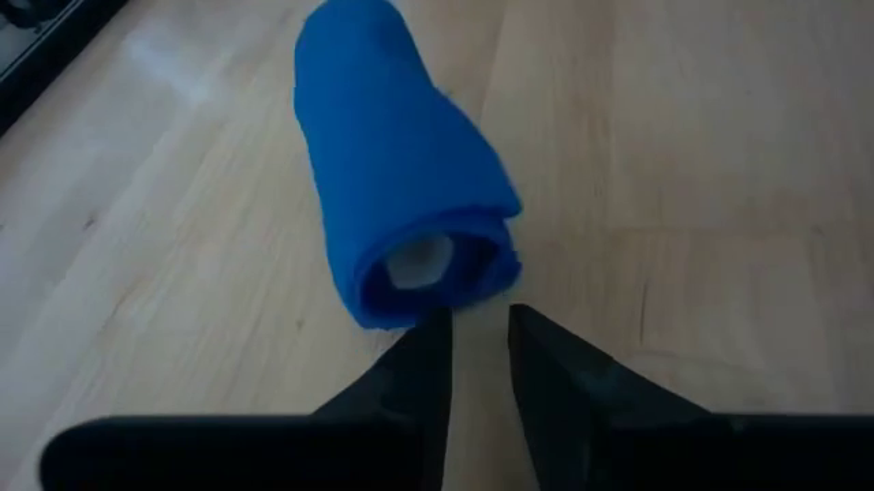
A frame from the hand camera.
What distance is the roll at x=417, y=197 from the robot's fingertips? 3.7 cm
